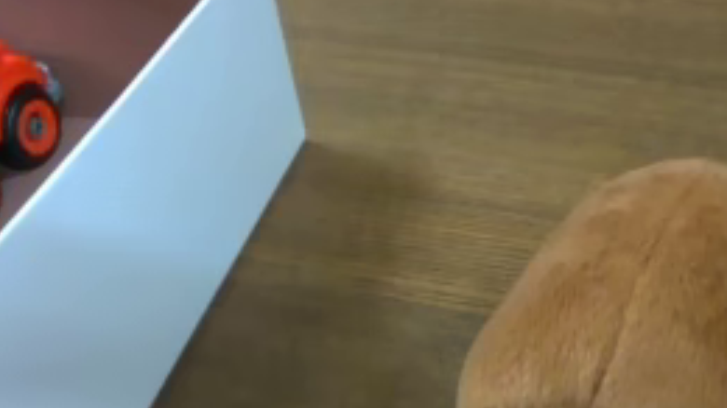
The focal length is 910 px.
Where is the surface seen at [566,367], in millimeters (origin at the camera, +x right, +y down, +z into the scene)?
(44, 36, 192)

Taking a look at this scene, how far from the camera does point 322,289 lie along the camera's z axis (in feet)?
1.073

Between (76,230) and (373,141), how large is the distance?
0.527 feet

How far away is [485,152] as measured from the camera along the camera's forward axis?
372 millimetres

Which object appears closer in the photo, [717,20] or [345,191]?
[345,191]

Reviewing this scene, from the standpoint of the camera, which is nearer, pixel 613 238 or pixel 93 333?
pixel 613 238

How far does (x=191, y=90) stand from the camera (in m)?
0.298

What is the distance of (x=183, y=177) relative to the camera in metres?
0.299

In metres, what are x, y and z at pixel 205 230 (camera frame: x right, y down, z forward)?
(-0.051, 0.009, 0.317)

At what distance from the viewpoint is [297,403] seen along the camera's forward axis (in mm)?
291

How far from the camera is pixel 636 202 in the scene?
204mm

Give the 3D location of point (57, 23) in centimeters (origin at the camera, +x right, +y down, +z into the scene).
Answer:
(-12.0, -7.2, 39.2)

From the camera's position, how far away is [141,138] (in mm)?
275

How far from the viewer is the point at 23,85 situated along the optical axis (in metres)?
0.389

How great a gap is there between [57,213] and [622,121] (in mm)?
230

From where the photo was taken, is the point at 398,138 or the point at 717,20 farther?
the point at 717,20

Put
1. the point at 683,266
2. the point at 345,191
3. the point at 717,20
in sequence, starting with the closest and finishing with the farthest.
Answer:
the point at 683,266 → the point at 345,191 → the point at 717,20

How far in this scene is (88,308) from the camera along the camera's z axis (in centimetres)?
26.1

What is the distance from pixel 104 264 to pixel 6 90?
0.480 feet

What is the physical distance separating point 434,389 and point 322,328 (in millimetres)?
48

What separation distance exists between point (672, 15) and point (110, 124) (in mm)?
288

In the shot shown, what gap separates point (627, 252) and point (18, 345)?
149 millimetres

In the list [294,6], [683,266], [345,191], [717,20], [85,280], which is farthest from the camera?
[294,6]
